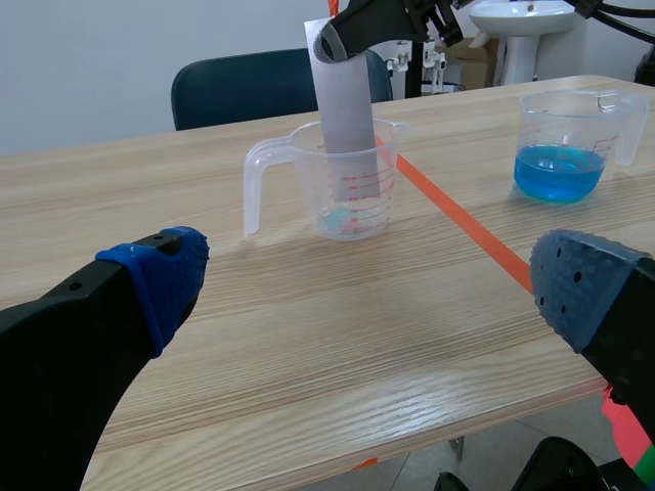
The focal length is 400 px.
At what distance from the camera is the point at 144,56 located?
51.59 inches

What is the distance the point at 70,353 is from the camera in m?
0.07

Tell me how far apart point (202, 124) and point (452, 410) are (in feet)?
2.51

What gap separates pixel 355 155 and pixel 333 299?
0.360 feet

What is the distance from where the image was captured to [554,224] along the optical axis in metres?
0.36

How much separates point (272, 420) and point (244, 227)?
0.656ft

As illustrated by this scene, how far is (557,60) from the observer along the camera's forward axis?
167.2cm

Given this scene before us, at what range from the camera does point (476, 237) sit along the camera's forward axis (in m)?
0.35

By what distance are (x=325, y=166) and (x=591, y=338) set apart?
0.25 meters

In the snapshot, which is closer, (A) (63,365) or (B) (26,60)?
(A) (63,365)

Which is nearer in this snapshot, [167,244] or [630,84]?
[167,244]

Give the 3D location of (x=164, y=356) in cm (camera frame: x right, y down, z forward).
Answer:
(-10.7, 6.7, 25.8)

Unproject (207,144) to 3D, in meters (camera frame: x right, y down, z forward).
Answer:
(-0.187, -0.163, 0.605)

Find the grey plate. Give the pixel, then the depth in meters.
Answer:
(345, 114), 0.319 meters

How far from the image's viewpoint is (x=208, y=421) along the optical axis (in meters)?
0.22

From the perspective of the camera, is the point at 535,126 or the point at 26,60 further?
the point at 26,60

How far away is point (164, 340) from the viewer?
0.320 feet

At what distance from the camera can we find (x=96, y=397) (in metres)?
0.07
